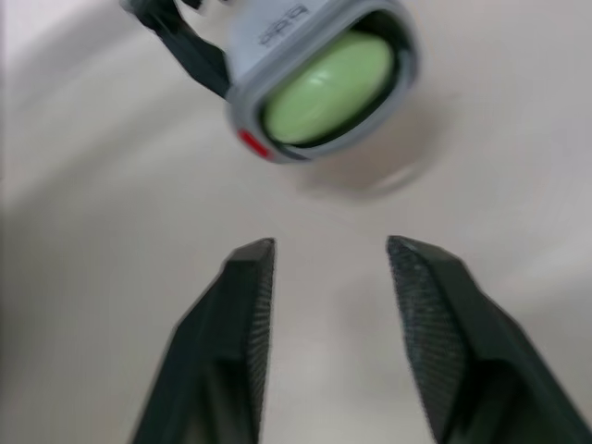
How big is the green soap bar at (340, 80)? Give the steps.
Actual size: about 5.2 cm
Edges: (273, 137), (386, 43)
Size in pixels = sqrt((386 - 273)^2 + (137 - 43)^2) = 147 px
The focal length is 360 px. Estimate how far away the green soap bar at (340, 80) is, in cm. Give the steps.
Depth = focal length * actual size / size in pixels = 360 * 5.2 / 147 = 12.7 cm
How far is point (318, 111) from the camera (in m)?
0.13
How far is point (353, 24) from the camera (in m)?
0.12
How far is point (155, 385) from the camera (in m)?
0.06
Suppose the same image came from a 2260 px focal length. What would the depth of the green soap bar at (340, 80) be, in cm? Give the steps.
Depth = focal length * actual size / size in pixels = 2260 * 5.2 / 147 = 79.9 cm
